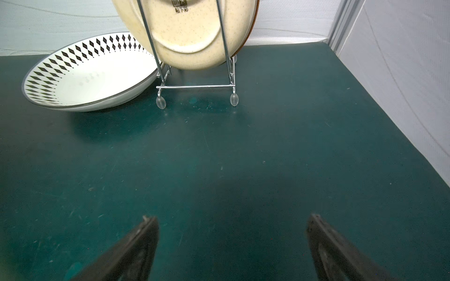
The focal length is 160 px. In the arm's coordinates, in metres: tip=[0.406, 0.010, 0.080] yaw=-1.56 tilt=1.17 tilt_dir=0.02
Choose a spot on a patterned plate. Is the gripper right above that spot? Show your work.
Patterned plate: at (97, 73)
Going straight down, the gripper lands at: (232, 245)
Gap right in the image ≈ -0.268 m
Gap up in the image ≈ 0.265 m
Image right, in the arm's axes = (cos(yaw), sin(yaw)) = (cos(-1.56), sin(-1.56)) = (0.011, -1.000)
Image up, in the arm's axes = (-sin(yaw), cos(yaw)) = (1.000, 0.011)
Move = gap right × image right + gap up × image up = -0.268 × (0.011, -1.000) + 0.265 × (1.000, 0.011) = (0.262, 0.271) m
New position = tip + move = (0.406, 0.010) + (0.262, 0.271) = (0.668, 0.281) m
Distance to move = √(0.262² + 0.271²) = 0.377 m
Lined up (within 0.02 m)? 0.377 ≥ 0.02, so no
